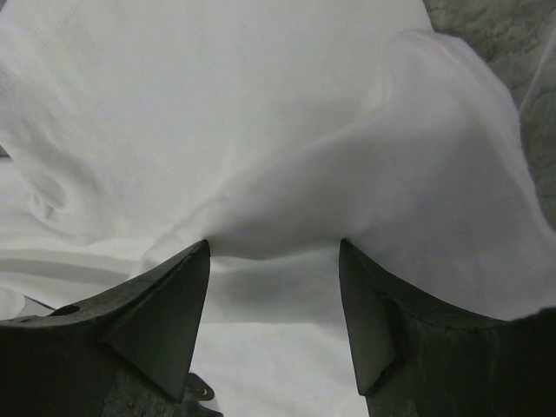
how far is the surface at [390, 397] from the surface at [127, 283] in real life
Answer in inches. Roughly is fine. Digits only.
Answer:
3
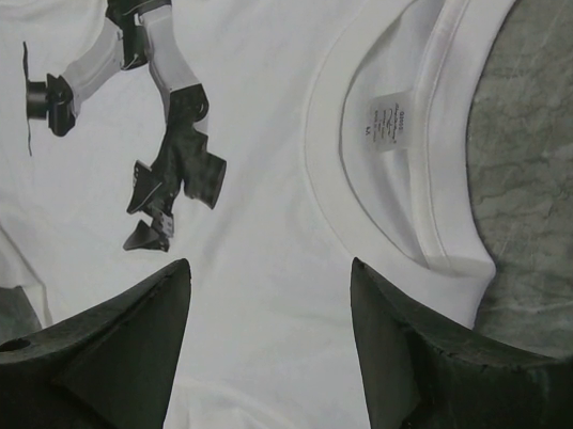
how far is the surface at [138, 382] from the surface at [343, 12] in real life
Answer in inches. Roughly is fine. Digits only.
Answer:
8
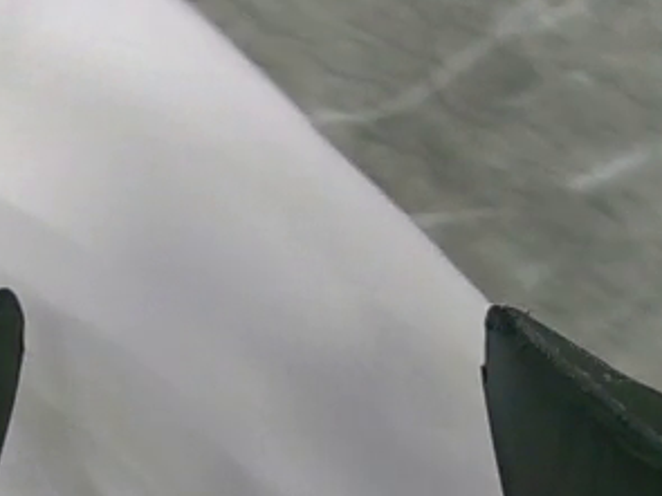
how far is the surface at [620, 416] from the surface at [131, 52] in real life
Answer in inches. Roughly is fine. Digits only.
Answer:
6
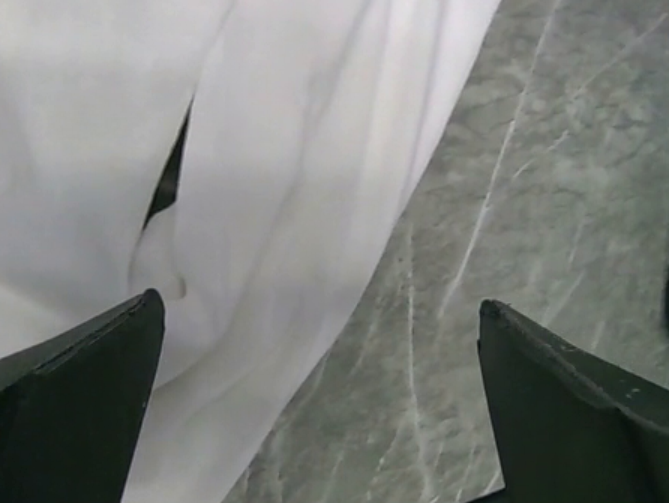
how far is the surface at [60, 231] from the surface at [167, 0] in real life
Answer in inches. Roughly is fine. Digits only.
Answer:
3
